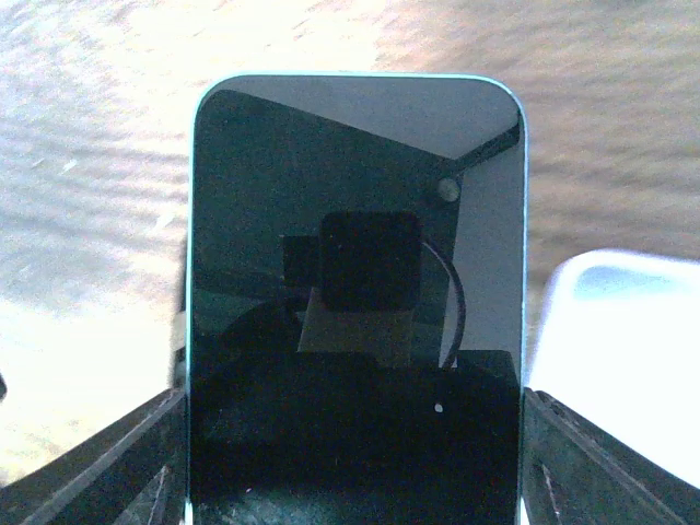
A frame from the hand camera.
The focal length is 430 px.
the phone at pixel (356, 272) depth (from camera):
8.6 centimeters
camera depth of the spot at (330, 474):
8.7 centimeters
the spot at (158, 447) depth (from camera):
7.9 centimeters
